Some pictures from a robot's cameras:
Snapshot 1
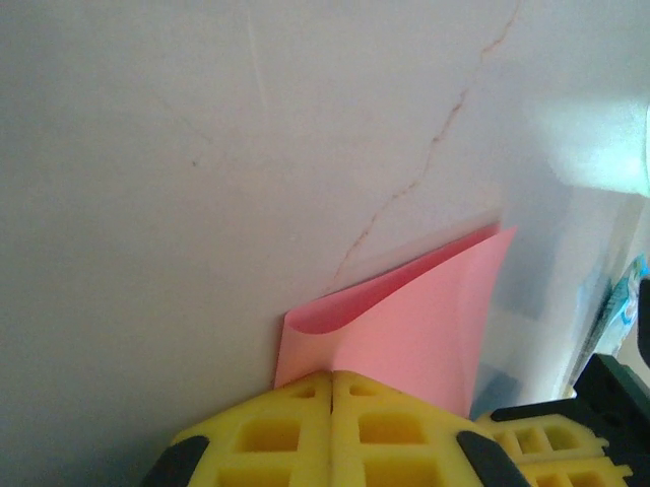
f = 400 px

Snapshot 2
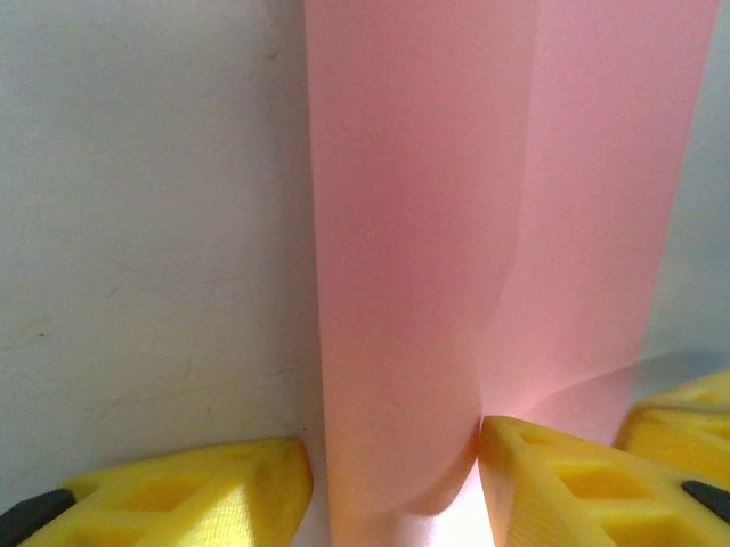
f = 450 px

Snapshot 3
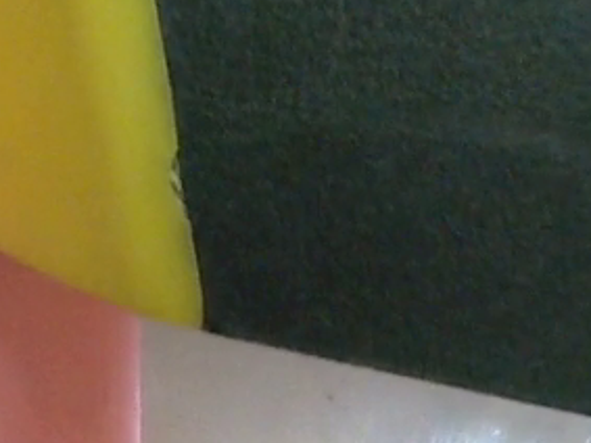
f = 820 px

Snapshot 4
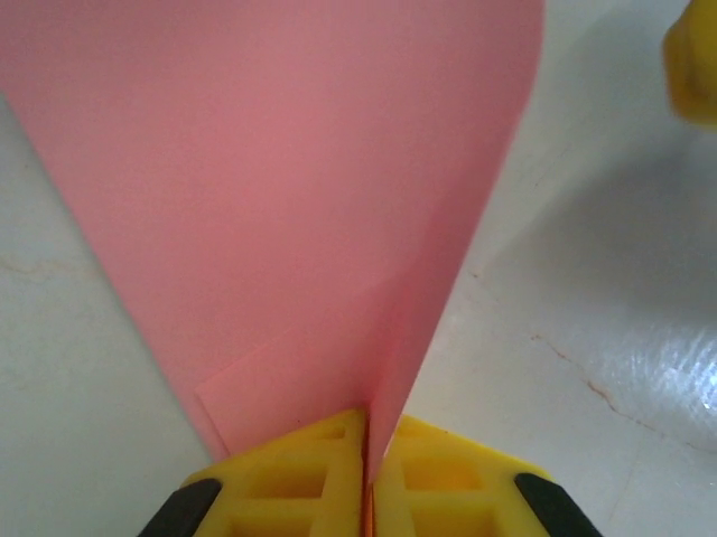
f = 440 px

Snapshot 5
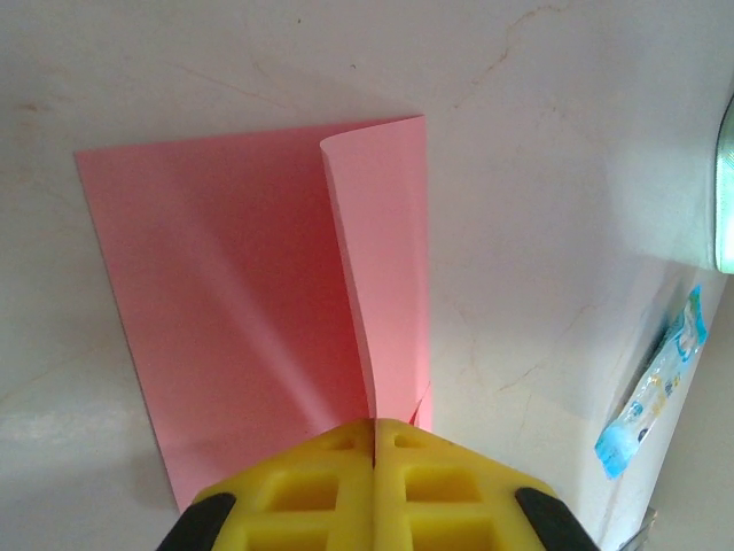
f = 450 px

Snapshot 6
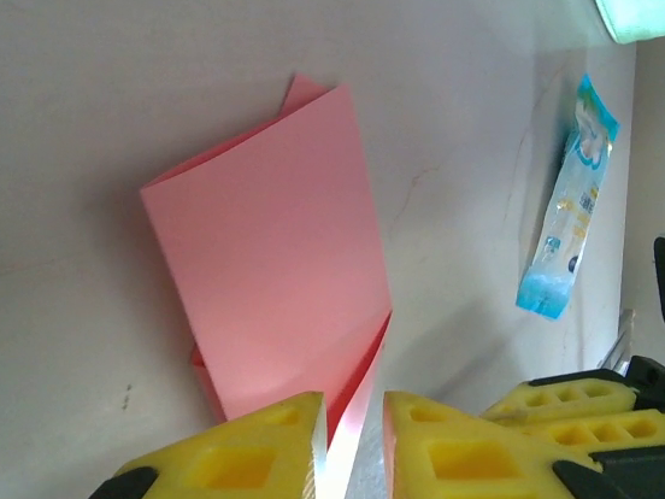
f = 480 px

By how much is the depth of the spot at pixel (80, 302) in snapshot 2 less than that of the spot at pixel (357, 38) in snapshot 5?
5.3 centimetres
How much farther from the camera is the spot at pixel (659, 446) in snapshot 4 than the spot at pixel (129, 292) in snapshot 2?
6.6 centimetres
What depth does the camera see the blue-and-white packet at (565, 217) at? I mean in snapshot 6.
34.0 centimetres
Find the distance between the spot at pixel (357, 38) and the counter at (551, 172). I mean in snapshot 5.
11.9 centimetres
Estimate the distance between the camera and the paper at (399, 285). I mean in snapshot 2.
7.8 centimetres
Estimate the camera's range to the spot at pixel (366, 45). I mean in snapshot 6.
18.4 centimetres
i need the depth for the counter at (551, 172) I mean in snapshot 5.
20.1 centimetres
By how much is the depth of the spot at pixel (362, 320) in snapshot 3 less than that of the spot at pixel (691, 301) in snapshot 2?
6.3 centimetres
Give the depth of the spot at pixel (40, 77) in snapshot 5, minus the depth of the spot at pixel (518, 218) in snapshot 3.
2.6 centimetres
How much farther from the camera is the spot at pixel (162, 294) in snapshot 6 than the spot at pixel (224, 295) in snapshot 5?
2.7 centimetres
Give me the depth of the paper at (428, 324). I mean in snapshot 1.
12.0 centimetres
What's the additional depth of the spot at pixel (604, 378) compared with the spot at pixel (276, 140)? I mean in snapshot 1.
10.6 centimetres
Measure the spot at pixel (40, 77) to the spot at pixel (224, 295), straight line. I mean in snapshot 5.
5.5 centimetres
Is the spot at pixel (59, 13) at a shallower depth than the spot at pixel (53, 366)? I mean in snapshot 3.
Yep
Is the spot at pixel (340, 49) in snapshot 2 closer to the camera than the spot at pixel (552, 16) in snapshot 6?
Yep
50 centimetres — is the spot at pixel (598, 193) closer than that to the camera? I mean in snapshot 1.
Yep
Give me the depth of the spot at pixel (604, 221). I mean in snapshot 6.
46.3 centimetres
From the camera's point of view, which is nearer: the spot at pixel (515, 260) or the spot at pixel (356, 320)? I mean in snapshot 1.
The spot at pixel (356, 320)
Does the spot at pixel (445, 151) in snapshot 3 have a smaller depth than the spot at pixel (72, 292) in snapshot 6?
Yep
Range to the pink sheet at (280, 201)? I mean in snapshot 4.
9.0 centimetres
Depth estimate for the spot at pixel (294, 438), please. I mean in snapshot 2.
8.6 centimetres
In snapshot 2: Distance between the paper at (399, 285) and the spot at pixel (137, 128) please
4.6 centimetres
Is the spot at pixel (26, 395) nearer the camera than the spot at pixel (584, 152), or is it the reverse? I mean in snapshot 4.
The spot at pixel (26, 395)
